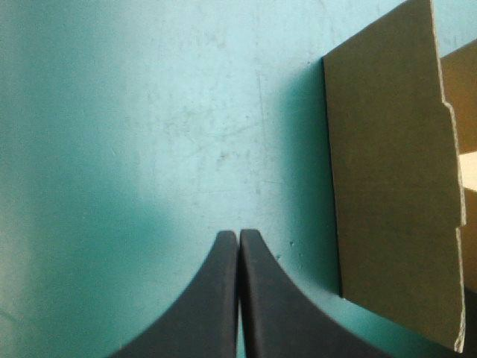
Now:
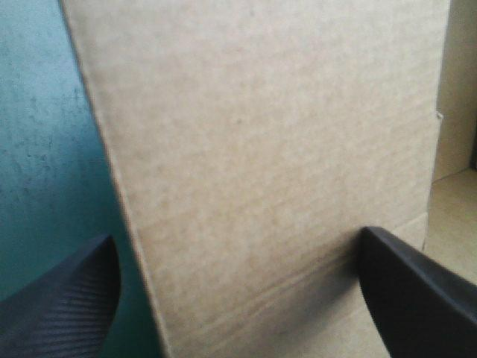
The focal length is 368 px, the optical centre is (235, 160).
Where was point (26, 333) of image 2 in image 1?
on the gripper
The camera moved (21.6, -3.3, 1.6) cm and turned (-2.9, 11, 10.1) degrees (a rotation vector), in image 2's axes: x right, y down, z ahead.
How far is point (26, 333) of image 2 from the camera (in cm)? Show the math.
Same point in image 1: it moves with the camera, so can't triangulate
Depth by eye ≈ 7.0 cm
